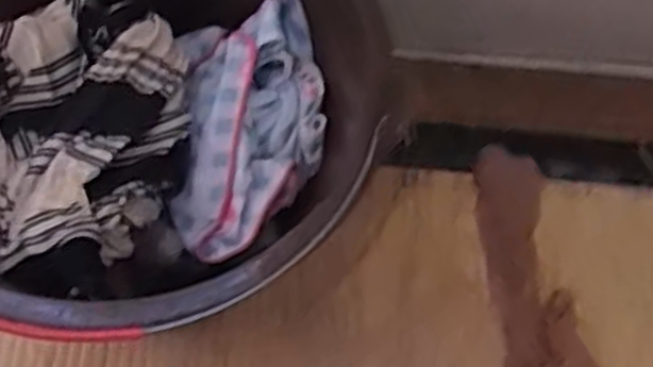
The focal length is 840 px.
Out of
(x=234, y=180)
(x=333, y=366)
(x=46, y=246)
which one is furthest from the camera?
(x=333, y=366)

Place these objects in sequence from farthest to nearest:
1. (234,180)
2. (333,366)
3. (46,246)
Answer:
(333,366) → (234,180) → (46,246)

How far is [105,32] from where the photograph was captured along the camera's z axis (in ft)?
1.405

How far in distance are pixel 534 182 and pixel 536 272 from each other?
0.199 feet

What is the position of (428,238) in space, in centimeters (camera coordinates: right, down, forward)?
(6.5, 3.5, 55.4)

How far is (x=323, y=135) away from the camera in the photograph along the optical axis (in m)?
0.454

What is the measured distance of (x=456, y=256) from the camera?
55.0cm

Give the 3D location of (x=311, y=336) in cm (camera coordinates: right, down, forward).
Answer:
(-1.0, 9.4, 52.7)

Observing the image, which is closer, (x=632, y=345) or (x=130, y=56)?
(x=130, y=56)

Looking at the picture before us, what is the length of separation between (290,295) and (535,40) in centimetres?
25.1

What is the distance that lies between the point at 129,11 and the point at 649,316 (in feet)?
1.201

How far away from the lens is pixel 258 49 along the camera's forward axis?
448 millimetres

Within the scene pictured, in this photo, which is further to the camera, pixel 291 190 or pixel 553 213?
pixel 553 213

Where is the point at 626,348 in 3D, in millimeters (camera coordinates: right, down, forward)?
(181, 99, 538)

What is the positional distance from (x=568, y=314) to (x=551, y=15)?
197 millimetres

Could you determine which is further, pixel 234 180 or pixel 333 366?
pixel 333 366

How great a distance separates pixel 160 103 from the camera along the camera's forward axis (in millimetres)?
422

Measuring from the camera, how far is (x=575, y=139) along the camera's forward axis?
0.606 metres

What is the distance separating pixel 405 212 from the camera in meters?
0.560

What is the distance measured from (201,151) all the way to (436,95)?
0.799 ft

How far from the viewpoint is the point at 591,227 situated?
21.94 inches

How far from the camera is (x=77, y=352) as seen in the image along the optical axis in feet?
1.666

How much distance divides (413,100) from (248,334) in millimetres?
222
